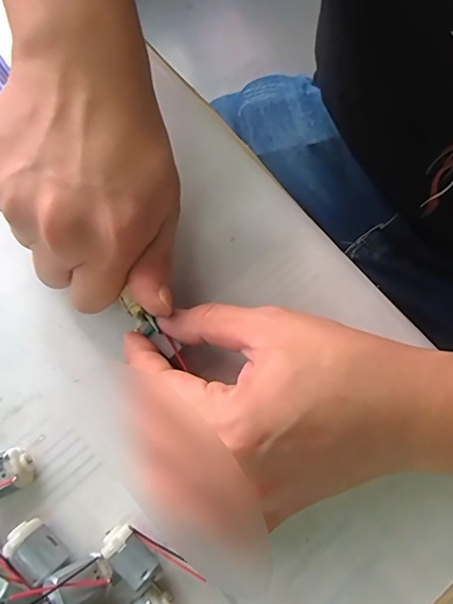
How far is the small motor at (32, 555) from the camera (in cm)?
21.2
